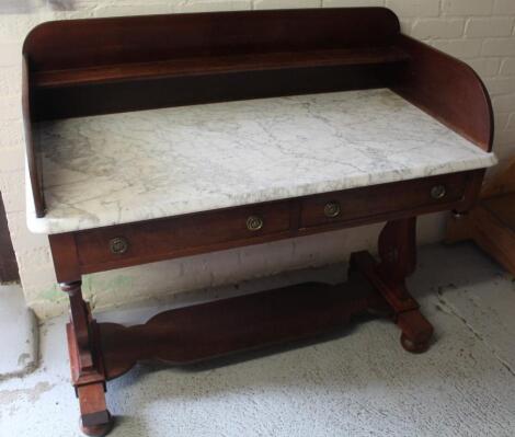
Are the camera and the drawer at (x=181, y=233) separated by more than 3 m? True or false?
False
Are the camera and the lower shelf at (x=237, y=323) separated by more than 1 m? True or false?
True
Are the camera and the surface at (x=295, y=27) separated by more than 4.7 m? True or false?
False
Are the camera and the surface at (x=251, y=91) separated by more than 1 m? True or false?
True
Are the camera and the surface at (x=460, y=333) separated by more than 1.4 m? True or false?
True
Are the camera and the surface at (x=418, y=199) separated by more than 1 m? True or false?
True
